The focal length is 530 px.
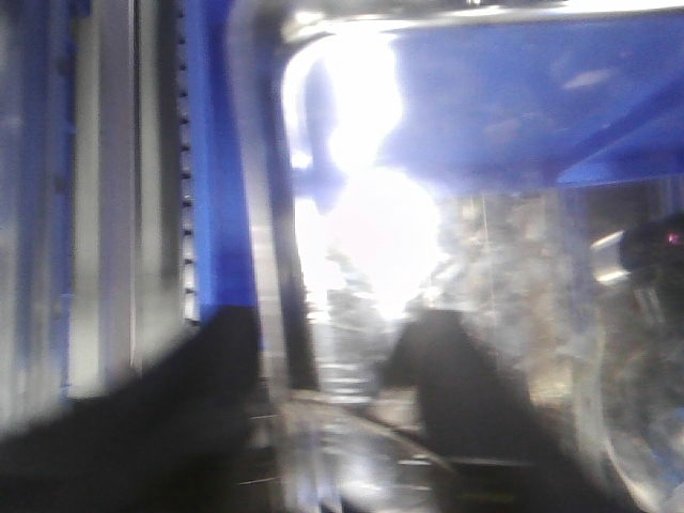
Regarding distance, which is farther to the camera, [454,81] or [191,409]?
[454,81]

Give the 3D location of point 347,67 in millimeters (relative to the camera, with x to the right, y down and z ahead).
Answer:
(6, -50, 161)

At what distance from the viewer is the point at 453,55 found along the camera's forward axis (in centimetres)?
16.4

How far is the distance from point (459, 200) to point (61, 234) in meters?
0.263

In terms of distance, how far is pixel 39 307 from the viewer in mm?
340

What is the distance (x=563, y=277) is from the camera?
12.67 inches

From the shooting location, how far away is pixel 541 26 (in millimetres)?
153

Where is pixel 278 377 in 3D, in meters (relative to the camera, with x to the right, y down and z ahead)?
(-0.013, 0.037, 0.136)

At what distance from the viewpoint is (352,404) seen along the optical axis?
26.5 cm

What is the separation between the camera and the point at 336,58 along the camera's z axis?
15.6 centimetres

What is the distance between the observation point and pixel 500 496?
0.068 metres

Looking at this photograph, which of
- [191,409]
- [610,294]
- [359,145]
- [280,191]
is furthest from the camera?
[610,294]

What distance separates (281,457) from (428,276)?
8.08 inches

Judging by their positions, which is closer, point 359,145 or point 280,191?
point 280,191

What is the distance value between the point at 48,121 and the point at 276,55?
0.283 m

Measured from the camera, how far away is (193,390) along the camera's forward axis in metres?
0.085

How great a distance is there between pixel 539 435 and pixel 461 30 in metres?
0.117

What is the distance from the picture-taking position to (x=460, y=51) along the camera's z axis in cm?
16.2

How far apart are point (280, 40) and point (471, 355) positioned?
10.2 centimetres

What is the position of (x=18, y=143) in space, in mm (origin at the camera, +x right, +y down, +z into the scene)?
(-204, -58, 350)

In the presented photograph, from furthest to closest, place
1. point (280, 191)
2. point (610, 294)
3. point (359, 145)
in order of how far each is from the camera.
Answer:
point (610, 294), point (359, 145), point (280, 191)

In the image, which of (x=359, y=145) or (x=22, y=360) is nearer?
(x=359, y=145)

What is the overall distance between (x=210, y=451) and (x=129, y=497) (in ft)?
0.058
